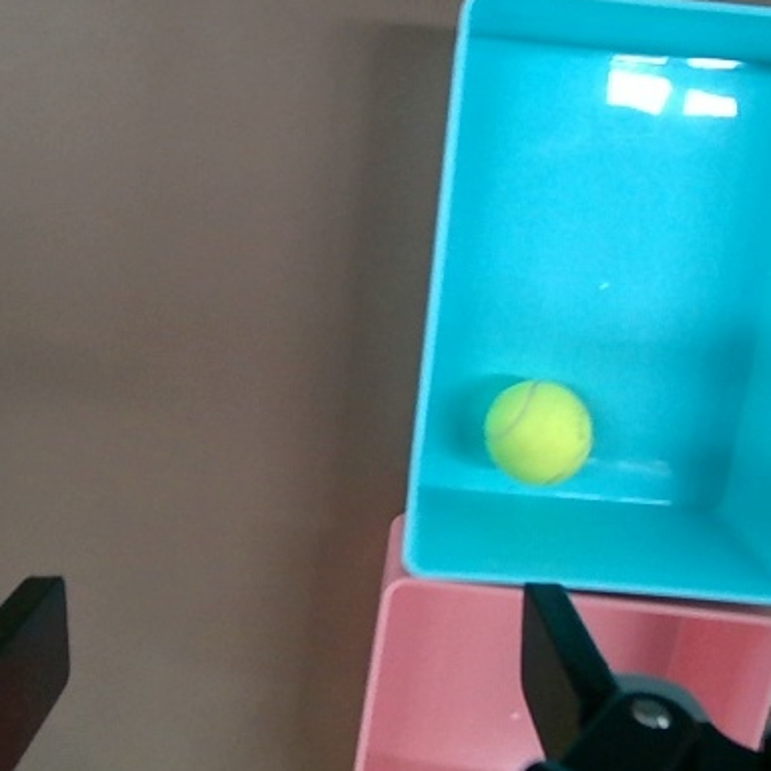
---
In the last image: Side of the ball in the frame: right.
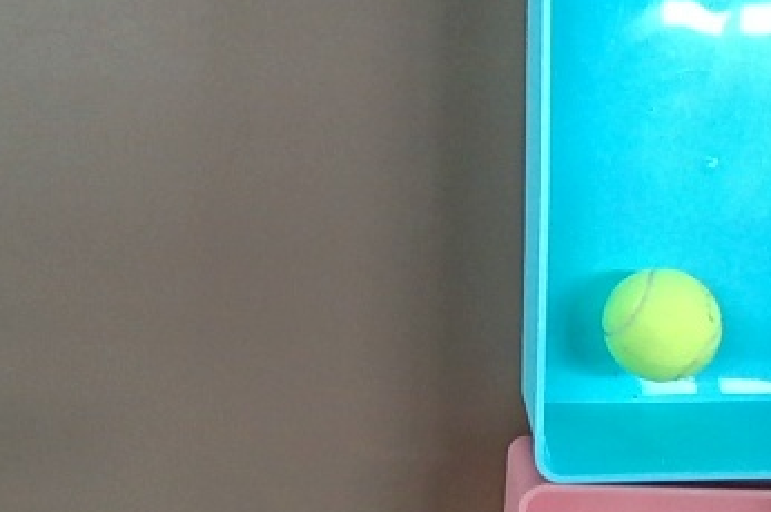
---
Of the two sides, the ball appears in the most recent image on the right.
